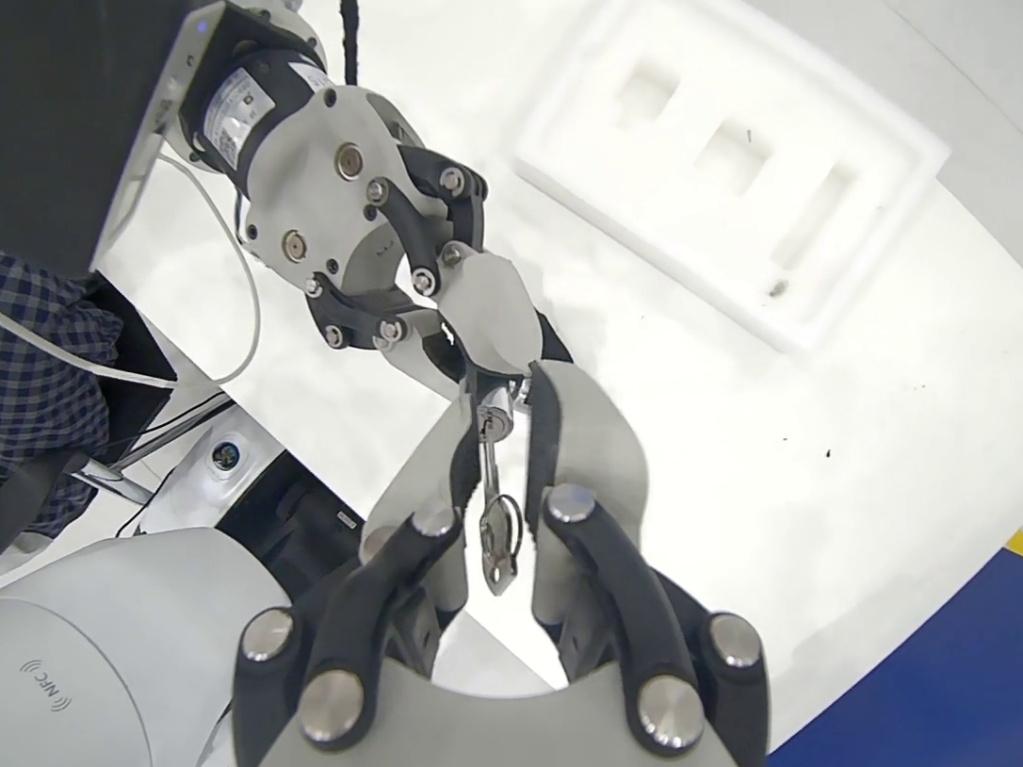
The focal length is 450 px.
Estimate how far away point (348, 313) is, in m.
0.17
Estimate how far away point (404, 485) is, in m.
0.10
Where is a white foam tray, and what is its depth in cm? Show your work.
Location: (730, 152)
Endpoints: (570, 46), (881, 255)
Size in the image = √((881 - 570)² + (255 - 46)²) = 375 px
Physical size ≈ 31.3 cm
Distance from the camera = focal length · physical size / size in the image = 450 · 31.3 / 375 = 37.6 cm
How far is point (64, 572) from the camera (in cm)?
32.4
